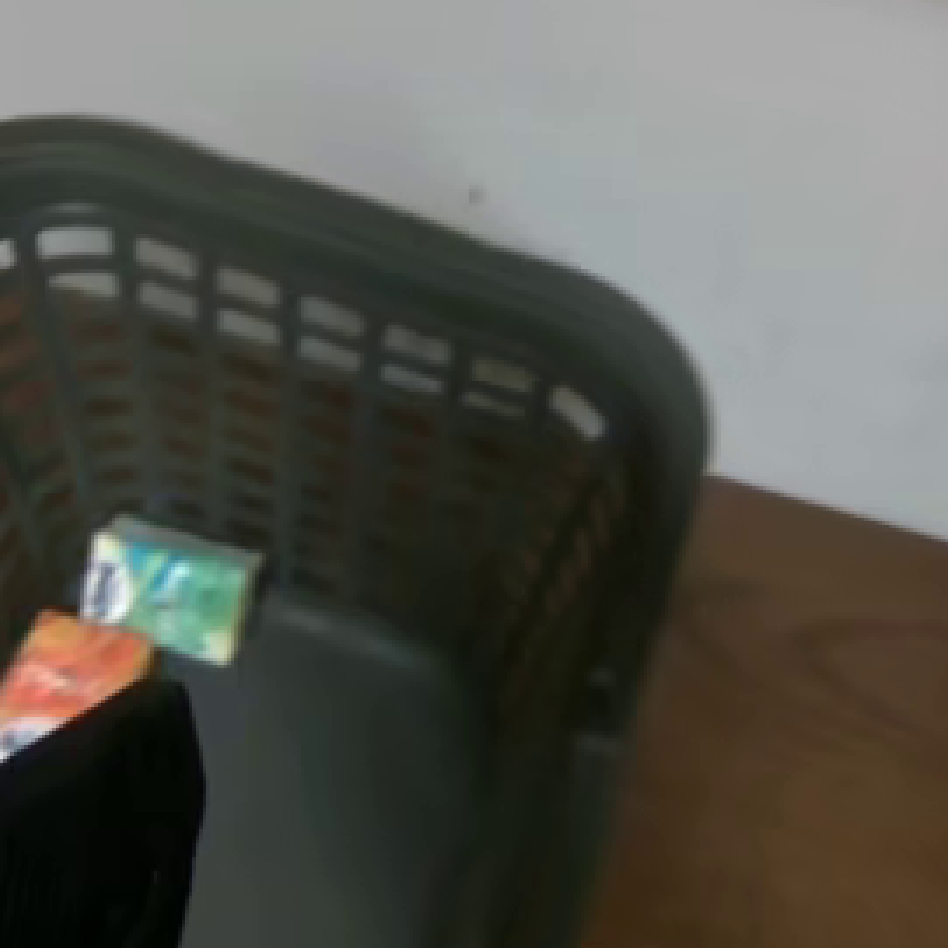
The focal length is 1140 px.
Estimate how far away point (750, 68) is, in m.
0.518
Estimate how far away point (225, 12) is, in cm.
55.0
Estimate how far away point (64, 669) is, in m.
0.507
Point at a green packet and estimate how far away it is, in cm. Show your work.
Pixel: (166, 578)
Edge pixels: (89, 565), (247, 612)
Span in pixels = √((247 - 89)² + (612 - 565)²) = 165 px
Actual span ≈ 7.6 cm
Depth = focal length · actual span / span in pixels = 1140 · 7.6 / 165 = 52.5 cm
